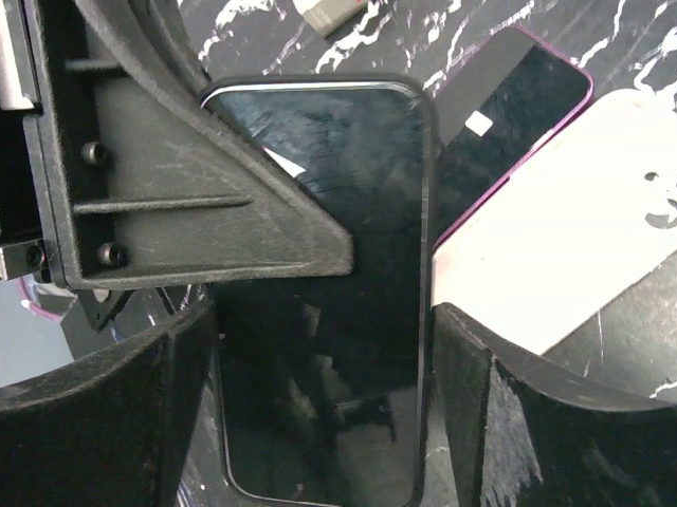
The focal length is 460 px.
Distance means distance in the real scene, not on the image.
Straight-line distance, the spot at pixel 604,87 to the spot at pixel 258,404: 22.8 cm.
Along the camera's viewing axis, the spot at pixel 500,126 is 25.0 cm out.
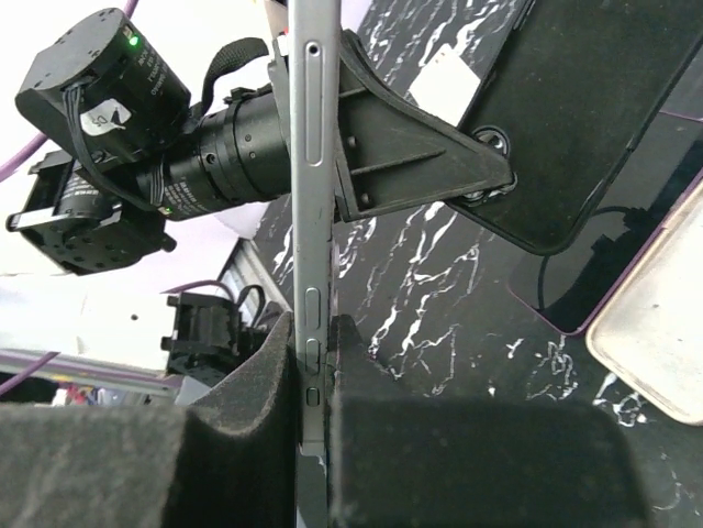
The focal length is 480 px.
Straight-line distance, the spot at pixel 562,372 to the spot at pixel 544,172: 13.6 cm.
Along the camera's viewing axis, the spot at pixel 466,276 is 39.0 cm out.
